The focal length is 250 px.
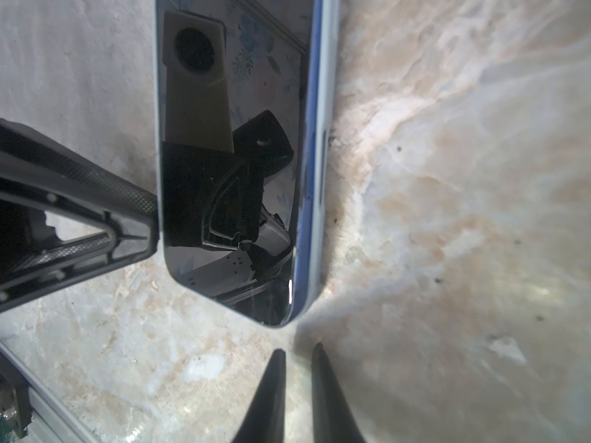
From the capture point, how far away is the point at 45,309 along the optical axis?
21.7cm

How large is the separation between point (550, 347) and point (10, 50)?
1.061ft

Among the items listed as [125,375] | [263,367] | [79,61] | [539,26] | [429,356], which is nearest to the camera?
[539,26]

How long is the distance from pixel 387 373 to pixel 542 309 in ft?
0.156

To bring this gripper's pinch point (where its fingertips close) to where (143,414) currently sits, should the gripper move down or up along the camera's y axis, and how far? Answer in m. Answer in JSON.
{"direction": "down", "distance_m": 0.069}

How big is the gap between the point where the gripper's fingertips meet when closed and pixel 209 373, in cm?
6.0

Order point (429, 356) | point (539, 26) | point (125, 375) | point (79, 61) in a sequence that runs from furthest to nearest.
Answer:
point (125, 375) → point (79, 61) → point (429, 356) → point (539, 26)

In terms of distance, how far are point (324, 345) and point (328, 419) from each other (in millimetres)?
33

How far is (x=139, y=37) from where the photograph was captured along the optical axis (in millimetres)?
116

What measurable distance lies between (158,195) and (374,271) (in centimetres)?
9.1

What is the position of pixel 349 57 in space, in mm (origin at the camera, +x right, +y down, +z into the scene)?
(16, -47, 76)

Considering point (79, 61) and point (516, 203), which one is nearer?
point (516, 203)

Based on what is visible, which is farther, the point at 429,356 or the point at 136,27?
the point at 136,27

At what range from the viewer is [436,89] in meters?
0.067

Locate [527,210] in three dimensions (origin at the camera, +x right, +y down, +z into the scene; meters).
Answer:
(0.058, -0.003, 0.062)

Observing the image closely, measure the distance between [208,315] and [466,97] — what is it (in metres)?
0.128

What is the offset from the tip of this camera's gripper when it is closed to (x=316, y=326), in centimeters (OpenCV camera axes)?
(0.8, -1.3, 0.1)

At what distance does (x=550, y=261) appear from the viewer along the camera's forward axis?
6.1cm

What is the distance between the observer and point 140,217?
96 mm

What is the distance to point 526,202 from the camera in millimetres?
62

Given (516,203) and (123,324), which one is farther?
(123,324)

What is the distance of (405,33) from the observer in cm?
6.8

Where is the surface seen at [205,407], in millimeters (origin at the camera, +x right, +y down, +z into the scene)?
(-48, 93, 133)

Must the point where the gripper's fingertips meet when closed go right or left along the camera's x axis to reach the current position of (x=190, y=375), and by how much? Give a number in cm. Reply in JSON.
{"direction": "left", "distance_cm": 5.7}

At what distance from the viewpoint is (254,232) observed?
0.311ft

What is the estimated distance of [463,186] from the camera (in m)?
0.067
